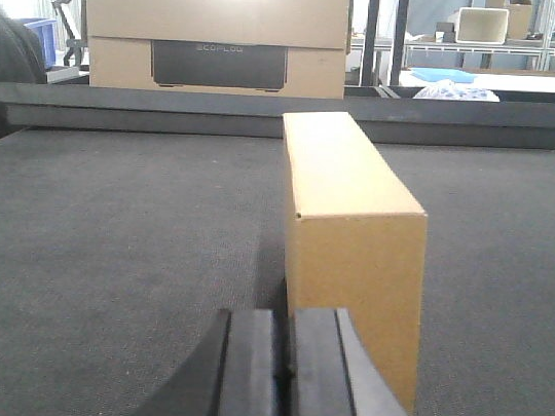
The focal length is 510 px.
Could you check if the point at 205,9 is closer to the camera than 200 cm? Answer yes or no.

yes

How far does the package near 350,221 lie from the point of view of this shot? Round it. Tell me briefly.

21 cm from the camera.

